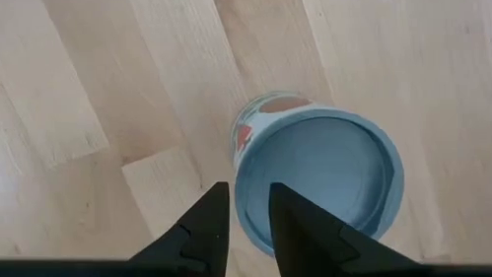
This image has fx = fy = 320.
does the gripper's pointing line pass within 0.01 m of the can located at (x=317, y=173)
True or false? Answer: false
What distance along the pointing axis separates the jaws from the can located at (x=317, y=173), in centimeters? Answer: 2.2 cm
